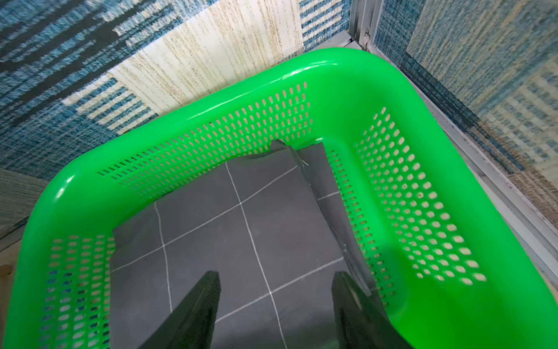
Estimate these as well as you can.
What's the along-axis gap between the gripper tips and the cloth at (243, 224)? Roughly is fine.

0.10 meters

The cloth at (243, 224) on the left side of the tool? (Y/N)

Y

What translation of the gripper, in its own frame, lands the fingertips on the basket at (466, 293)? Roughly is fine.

right by 0.13 meters, then down by 0.04 meters, then forward by 0.02 meters

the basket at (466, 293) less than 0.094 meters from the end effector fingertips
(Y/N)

N

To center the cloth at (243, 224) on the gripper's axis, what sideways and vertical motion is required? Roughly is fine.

left by 0.04 meters, then down by 0.05 meters

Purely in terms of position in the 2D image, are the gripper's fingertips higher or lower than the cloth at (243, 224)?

lower

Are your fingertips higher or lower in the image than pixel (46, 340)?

higher

